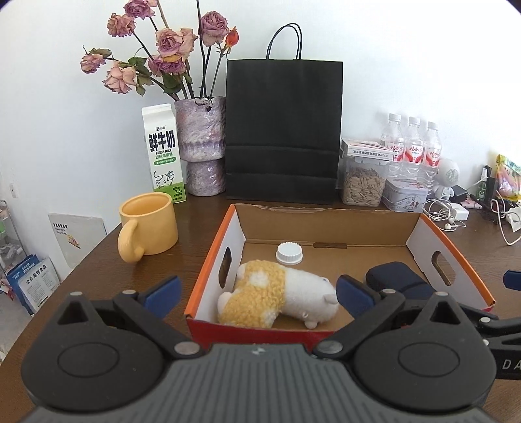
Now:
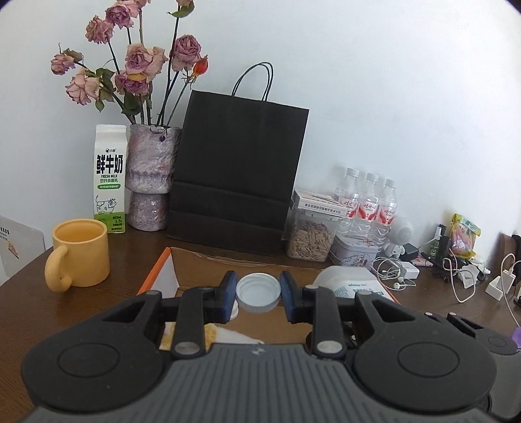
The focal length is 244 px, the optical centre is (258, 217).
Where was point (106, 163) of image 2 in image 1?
[158, 140]
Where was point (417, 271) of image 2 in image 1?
[466, 212]
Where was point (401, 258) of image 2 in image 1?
[450, 200]
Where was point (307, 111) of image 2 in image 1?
[341, 63]
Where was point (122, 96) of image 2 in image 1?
[160, 78]
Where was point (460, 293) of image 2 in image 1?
[508, 236]
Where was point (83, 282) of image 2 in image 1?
[154, 250]
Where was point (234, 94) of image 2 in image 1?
[269, 57]
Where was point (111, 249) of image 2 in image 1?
[176, 217]
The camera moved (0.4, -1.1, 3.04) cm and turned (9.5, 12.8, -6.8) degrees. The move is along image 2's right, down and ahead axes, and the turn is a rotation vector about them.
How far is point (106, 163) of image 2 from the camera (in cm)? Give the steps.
In image 1: (158, 140)
Lens distortion: too large to triangulate
Estimated depth ≈ 41.5 cm
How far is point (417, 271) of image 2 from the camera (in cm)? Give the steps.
In image 1: (466, 212)
Lens distortion: too large to triangulate
Estimated depth ≈ 53.1 cm
